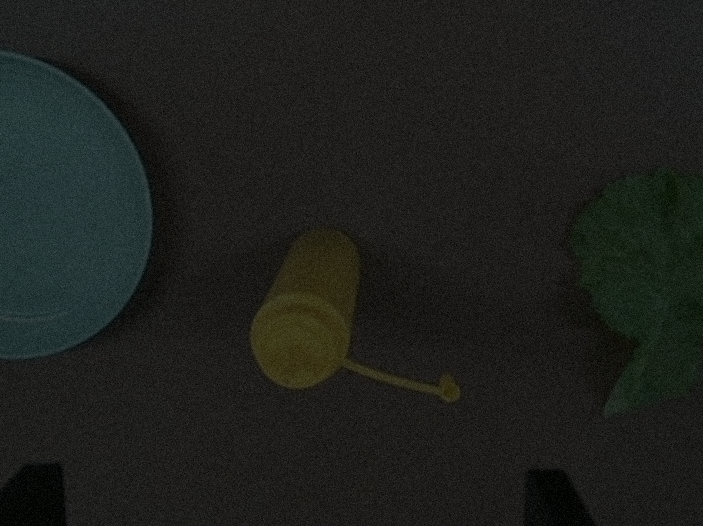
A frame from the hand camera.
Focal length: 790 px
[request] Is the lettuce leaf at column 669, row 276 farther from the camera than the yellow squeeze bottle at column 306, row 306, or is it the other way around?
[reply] the lettuce leaf
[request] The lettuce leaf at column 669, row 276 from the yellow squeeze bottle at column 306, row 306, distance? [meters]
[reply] 0.249m
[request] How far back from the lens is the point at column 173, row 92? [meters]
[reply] 0.482m
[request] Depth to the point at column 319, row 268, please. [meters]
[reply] 0.423m
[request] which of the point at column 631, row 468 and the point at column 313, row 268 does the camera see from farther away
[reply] the point at column 631, row 468
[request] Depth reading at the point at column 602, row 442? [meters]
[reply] 0.541m
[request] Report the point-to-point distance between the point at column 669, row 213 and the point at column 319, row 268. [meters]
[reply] 0.225m
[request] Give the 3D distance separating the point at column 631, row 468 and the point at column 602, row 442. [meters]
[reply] 0.029m
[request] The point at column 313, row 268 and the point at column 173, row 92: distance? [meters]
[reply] 0.154m
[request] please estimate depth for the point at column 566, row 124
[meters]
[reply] 0.477m
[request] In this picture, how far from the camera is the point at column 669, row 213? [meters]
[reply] 0.483m
